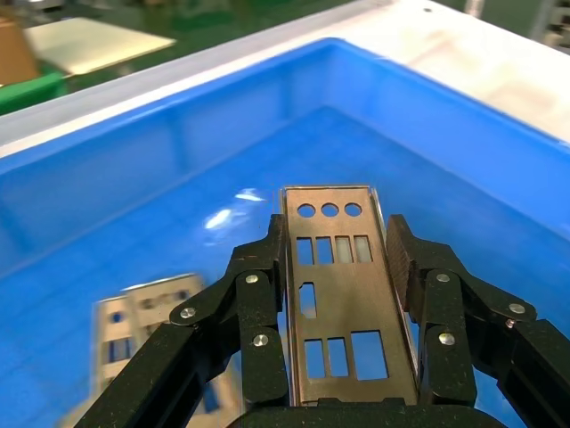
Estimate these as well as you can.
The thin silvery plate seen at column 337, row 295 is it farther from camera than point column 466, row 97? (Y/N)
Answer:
N.
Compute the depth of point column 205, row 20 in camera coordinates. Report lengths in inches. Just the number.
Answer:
121.8
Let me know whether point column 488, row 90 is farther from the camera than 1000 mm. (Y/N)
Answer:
N.
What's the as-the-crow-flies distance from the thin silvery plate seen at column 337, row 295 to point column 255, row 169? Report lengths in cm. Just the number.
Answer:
20.9
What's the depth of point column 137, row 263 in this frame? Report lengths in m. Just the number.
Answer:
0.270
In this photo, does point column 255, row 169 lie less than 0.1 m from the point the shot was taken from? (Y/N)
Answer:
N.
